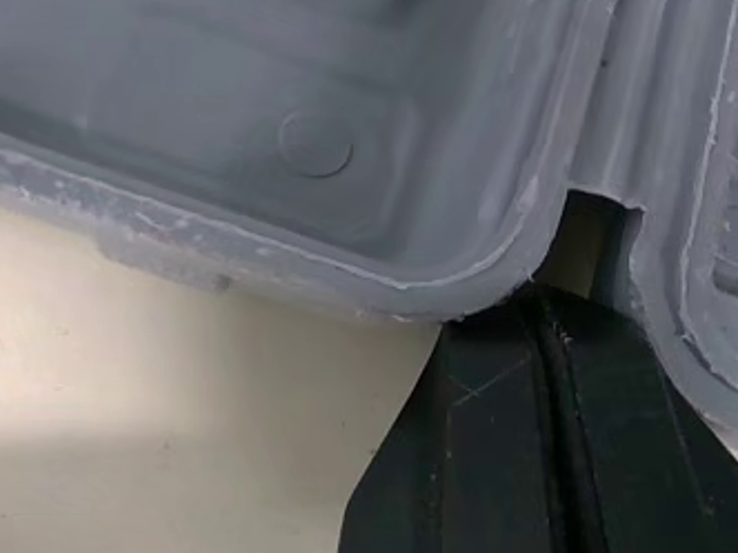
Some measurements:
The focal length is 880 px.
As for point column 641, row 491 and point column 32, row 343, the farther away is point column 32, row 343.
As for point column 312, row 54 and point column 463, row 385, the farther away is point column 312, row 54.
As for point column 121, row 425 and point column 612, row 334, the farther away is point column 121, row 425.
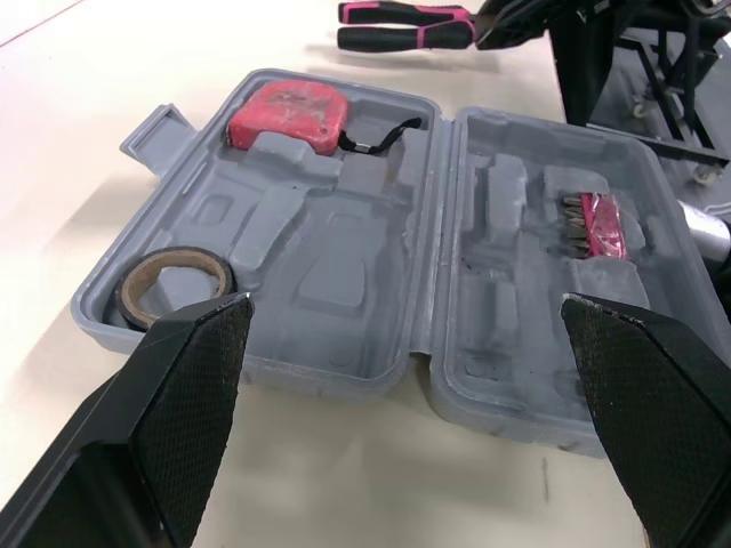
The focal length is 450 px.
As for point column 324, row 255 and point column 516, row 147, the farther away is point column 516, row 147.
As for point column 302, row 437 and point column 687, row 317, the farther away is point column 687, row 317.
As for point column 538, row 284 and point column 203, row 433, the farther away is point column 538, row 284.
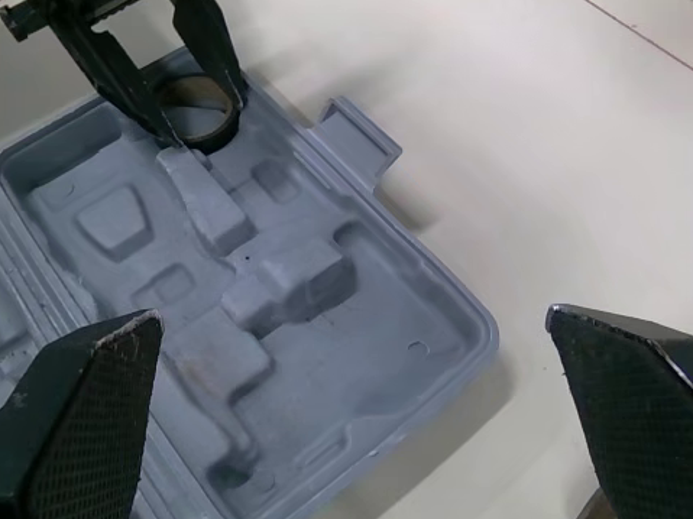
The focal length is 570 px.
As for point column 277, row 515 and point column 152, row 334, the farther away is point column 277, row 515.
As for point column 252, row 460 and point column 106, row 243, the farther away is point column 106, row 243.
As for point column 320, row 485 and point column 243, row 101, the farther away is point column 243, row 101.
